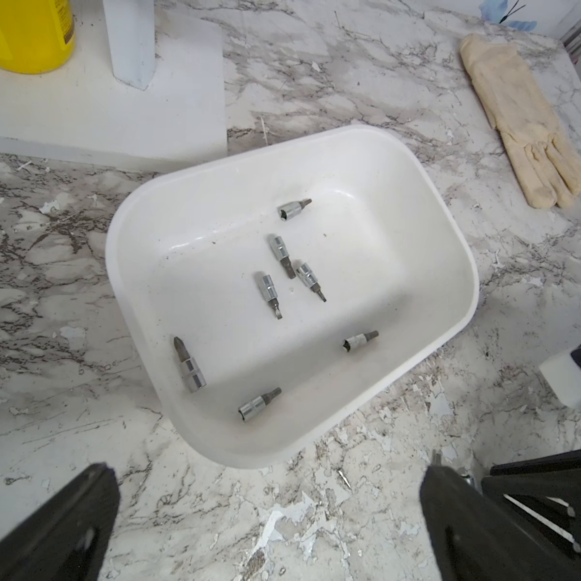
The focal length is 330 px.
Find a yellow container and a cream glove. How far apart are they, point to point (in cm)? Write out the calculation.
Yellow container: at (19, 33), depth ~ 20.5 cm
Cream glove: at (552, 170), depth ~ 41.1 cm
Offset across the image ~ 51.6 cm
Depth offset = 41.1 - 20.5 = 20.6 cm
Distance = sqrt(offset across the image**2 + depth offset**2) = sqrt(51.6**2 + 20.6**2) = 55.6 cm
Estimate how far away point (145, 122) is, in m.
0.255
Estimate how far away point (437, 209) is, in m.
0.265
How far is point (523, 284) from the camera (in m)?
0.361
